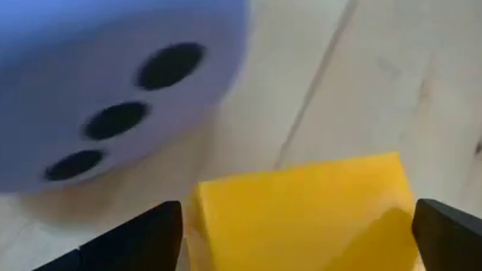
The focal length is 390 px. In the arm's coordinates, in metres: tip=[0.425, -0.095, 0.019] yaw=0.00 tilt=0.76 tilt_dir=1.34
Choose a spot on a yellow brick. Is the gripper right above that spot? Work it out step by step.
Yellow brick: at (302, 249)
Going straight down, the gripper lands at: (304, 218)
Gap right in the picture ≈ -0.003 m
Gap up in the picture ≈ -0.010 m
Picture right, in the arm's axes = (cos(yaw), sin(yaw)) = (cos(0.00), sin(0.00)) = (1.000, 0.000)
Picture up, in the arm's axes = (-sin(yaw), cos(yaw)) = (0.000, 1.000)
Move = gap right × picture right + gap up × picture up = -0.003 × (1.000, 0.000) + (-0.010) × (0.000, 1.000) = (-0.003, -0.010) m
Goal = tip + move = (0.425, -0.095) + (-0.003, -0.010) = (0.422, -0.105) m
Length of the move = √((-0.003)² + (-0.010)²) = 0.010 m
Lined up (within 0.02 m)? 0.010 < 0.02, so yes
